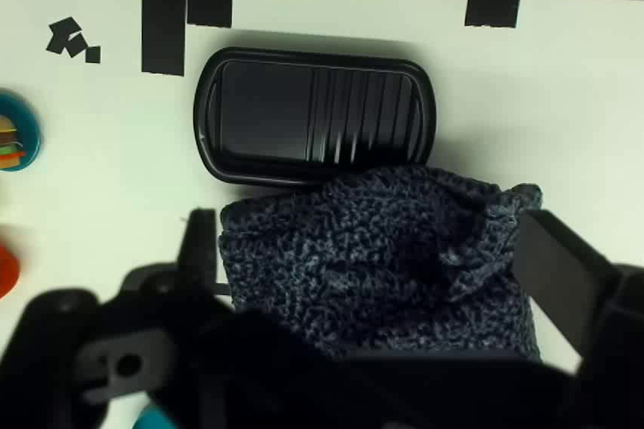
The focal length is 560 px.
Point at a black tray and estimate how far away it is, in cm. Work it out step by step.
Pixel: (305, 117)
Endpoints: (194, 112), (434, 129)
Size in pixels = sqrt((434 - 194)**2 + (129 - 112)**2) = 241 px
Actual size ~ 26.1 cm
Depth = focal length * actual size / size in pixels = 560 * 26.1 / 241 = 60.6 cm
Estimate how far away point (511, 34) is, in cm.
56.7
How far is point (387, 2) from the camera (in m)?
0.578
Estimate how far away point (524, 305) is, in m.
0.538
